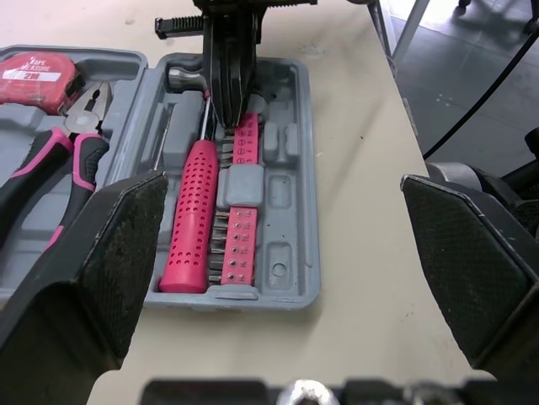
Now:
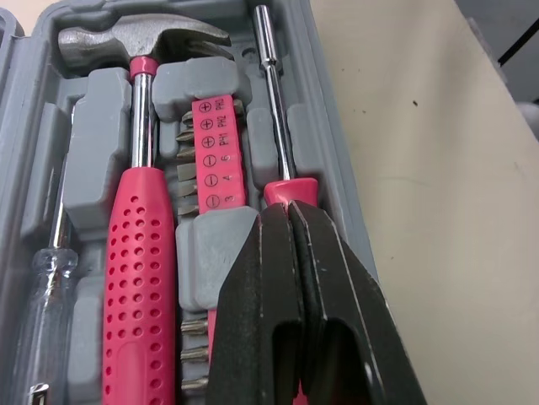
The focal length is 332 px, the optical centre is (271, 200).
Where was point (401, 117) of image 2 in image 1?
[352, 142]
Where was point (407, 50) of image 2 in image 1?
[363, 110]
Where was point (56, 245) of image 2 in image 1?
[156, 169]
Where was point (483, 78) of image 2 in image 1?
[403, 130]
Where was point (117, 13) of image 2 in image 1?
[201, 64]
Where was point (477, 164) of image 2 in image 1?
[390, 171]
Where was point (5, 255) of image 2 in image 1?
[132, 169]
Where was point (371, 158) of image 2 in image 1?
[331, 159]
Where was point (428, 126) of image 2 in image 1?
[366, 149]
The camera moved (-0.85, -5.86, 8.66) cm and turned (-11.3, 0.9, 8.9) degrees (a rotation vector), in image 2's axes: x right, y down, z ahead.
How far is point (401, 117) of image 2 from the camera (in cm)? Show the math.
Same point in image 1: (352, 142)
Lens distortion: small
Corrected for the turn = (352, 142) rotated by (11.3, -0.9, -8.9) degrees = (335, 59)
Shift in x = 335 − 401 = -66 px
Pixels from centre = 335 − 271 = 64 px
Depth = (focal length × move right − pixels from centre × move ahead) ÷ shift = (332 × (-0.85) − 64 × 8.66) ÷ (-66) = (-282.2 − 554.24) ÷ (-66) = -836.44 ÷ (-66) = 12.7 cm
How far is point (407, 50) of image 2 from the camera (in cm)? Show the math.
Same point in image 1: (363, 110)
Lens distortion: small
Corrected for the turn = (363, 110) rotated by (11.3, -0.9, -8.9) degrees = (343, 21)
Shift in x = 343 − 407 = -64 px
Pixels from centre = 343 − 271 = 72 px
Depth = (focal length × move right − pixels from centre × move ahead) ÷ shift = (332 × (-0.85) − 72 × 8.66) ÷ (-64) = (-282.2 − 623.52) ÷ (-64) = -905.72 ÷ (-64) = 14.2 cm
